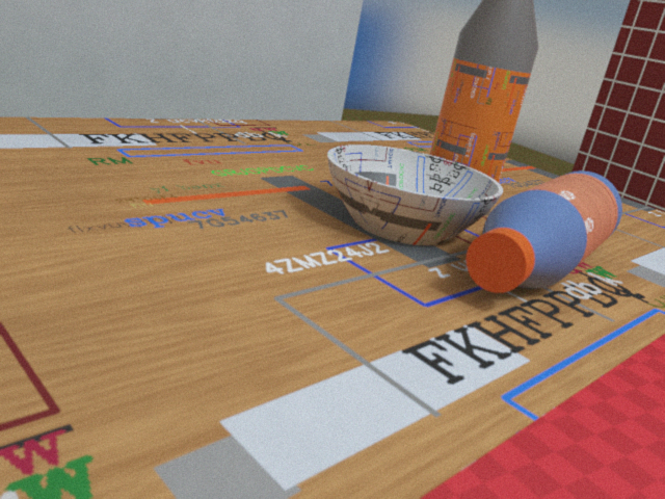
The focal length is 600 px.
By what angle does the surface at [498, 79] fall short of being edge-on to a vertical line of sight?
0 deg

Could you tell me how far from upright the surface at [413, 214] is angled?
30 deg

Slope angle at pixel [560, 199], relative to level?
14 deg

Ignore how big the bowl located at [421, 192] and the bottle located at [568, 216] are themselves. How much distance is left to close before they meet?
0.6 cm

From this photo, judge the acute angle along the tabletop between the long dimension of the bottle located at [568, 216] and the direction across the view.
54 deg

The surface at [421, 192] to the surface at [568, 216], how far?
13.5 cm

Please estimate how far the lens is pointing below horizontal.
22 deg

